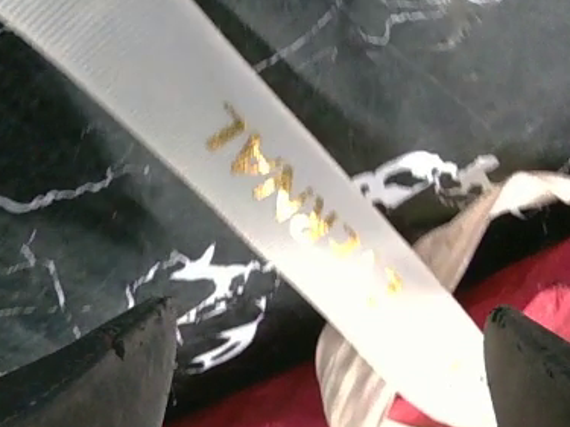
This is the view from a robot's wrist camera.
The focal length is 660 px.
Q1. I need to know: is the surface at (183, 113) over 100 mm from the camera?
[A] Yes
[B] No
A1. A

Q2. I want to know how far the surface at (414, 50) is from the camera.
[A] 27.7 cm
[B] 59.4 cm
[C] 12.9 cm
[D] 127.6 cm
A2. C

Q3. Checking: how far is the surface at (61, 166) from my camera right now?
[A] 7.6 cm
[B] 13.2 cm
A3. B

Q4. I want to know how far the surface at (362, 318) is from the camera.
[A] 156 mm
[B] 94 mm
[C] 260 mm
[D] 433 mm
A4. A

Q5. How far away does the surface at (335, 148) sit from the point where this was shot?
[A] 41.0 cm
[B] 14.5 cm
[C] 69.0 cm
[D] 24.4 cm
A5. B

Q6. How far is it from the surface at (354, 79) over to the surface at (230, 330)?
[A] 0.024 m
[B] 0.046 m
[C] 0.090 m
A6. C

